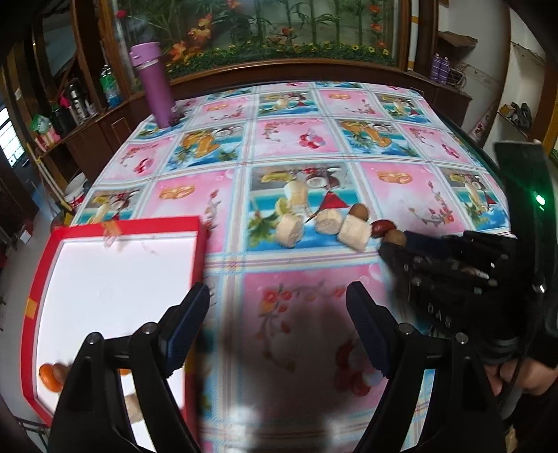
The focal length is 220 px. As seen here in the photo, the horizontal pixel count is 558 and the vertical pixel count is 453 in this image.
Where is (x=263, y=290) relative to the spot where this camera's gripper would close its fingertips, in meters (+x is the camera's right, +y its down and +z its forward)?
(-0.011, 0.015, 0.042)

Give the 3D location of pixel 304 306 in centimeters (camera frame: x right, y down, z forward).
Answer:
(2.2, 6.0, 16.2)

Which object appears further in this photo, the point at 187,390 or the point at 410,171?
the point at 410,171

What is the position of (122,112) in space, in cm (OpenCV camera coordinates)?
(-97.8, -74.2, 94.2)

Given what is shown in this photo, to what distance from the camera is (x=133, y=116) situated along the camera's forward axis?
3.343 ft

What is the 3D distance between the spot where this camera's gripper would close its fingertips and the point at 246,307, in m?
0.049

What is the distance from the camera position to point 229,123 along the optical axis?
14.32 inches

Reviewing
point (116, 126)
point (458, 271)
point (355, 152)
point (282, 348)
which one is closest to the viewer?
point (458, 271)

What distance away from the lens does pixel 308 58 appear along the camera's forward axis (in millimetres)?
925

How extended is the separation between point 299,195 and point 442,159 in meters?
0.278

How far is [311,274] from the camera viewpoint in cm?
17.8

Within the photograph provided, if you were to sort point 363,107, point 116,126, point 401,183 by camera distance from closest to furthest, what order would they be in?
1. point 401,183
2. point 363,107
3. point 116,126

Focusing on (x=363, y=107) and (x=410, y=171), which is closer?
(x=410, y=171)

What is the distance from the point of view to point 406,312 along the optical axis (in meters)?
0.147

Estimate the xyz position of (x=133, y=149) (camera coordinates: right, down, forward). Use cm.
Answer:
(-29.9, -16.8, 35.2)

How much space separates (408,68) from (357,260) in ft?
5.460

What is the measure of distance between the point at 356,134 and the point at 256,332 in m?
0.325

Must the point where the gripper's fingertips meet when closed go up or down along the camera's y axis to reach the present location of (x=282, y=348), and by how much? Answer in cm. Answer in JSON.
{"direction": "down", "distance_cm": 5.3}

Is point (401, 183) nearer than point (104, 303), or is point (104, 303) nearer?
point (104, 303)

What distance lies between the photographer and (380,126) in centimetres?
33.6

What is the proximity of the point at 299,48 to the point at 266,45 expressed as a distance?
0.188m

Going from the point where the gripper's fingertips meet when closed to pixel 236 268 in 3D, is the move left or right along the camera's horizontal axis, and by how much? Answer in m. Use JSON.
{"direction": "left", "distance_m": 0.035}

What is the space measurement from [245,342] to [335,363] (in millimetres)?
69

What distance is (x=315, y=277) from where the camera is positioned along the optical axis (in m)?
0.176

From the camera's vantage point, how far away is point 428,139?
12.32 inches

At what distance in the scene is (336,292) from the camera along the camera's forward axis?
166 millimetres

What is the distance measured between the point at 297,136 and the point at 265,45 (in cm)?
107.1
